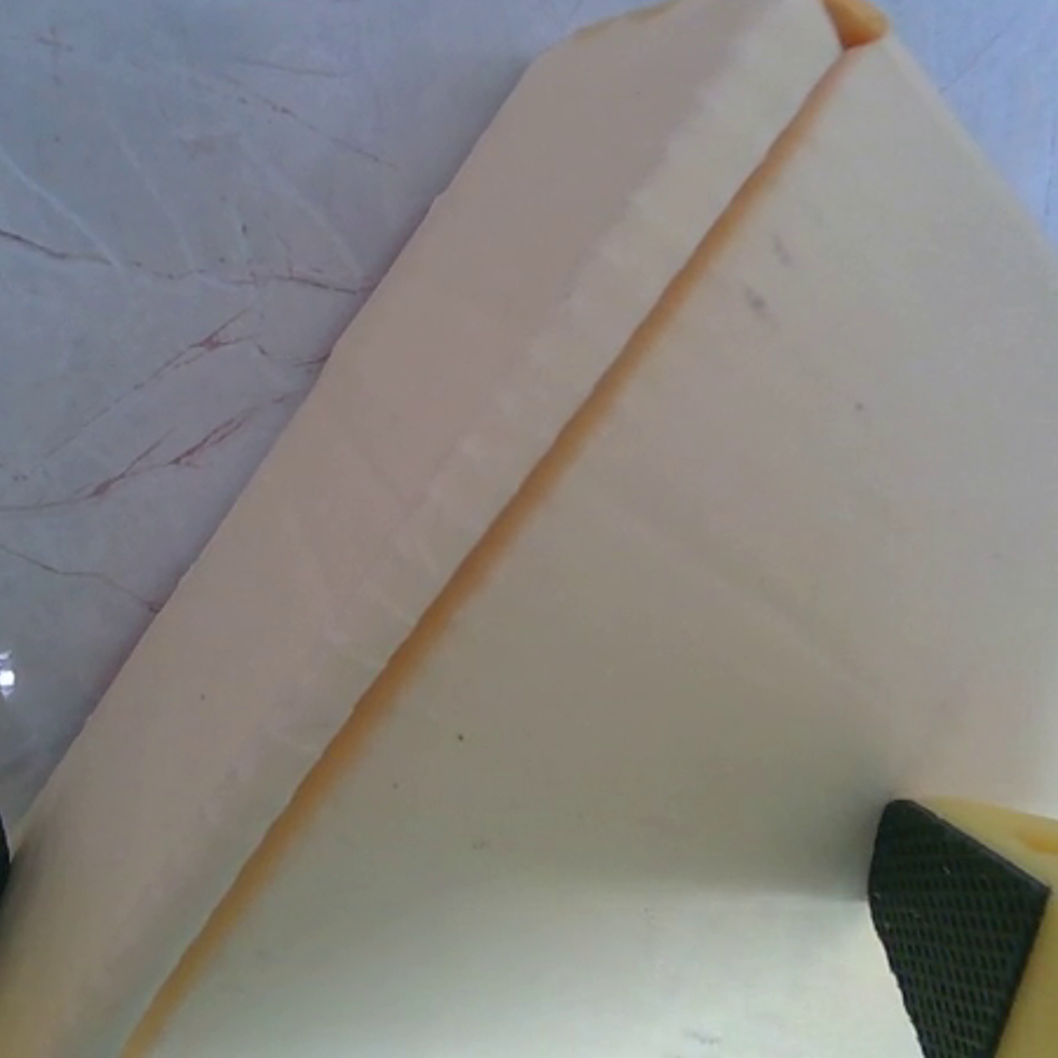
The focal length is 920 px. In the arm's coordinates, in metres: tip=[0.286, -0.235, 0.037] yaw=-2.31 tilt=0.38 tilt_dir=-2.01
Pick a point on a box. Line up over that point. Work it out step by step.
Box: pixel (632, 636)
Spot straight below the gripper: (437, 846)
Offset right in the image ≈ 0.011 m
Offset up in the image ≈ 0.030 m
Image right, in the arm's axes = (cos(yaw), sin(yaw)) = (cos(-2.31), sin(-2.31)) = (-0.674, -0.739)
Image up, in the arm's axes = (-sin(yaw), cos(yaw)) = (0.739, -0.674)
Move = offset right · image right + offset up · image up = 0.011 · (-0.674, -0.739) + 0.030 · (0.739, -0.674) = (0.015, -0.028) m
Target = tip + move = (0.286, -0.235) + (0.015, -0.028) = (0.301, -0.263) m
Length of the move = √(0.015² + (-0.028)²) = 0.032 m
Lined up to begin with (within 0.02 m)? 0.032 ≥ 0.02, so no
